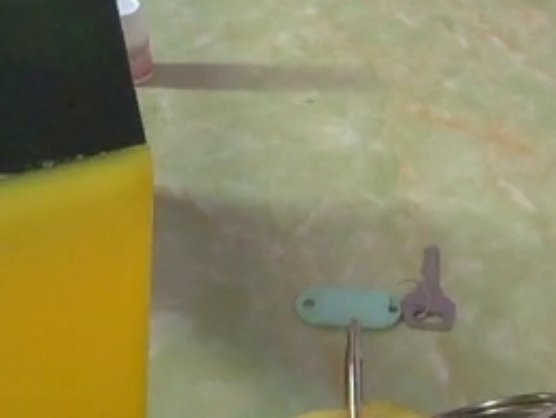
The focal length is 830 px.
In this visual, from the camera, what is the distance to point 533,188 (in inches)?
17.75

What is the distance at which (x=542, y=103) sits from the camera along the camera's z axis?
507 millimetres

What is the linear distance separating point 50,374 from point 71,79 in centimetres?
3.4

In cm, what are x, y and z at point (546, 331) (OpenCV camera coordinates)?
(12.3, 5.6, 38.0)

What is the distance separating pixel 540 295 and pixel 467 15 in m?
0.265

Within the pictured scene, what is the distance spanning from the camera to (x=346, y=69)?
21.37 inches

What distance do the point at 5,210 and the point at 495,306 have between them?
0.338m

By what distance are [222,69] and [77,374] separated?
1.544ft

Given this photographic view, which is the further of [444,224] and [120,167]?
[444,224]

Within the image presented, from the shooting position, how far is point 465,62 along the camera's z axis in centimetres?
54.5

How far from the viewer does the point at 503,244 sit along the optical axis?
0.422 meters

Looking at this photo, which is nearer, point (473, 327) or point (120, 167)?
point (120, 167)

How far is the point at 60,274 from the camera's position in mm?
88

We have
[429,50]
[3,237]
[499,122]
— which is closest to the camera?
[3,237]

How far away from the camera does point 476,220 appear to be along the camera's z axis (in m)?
0.434

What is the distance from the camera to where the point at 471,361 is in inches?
14.57

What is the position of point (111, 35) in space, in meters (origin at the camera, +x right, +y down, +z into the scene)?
(-0.022, -0.023, 0.109)
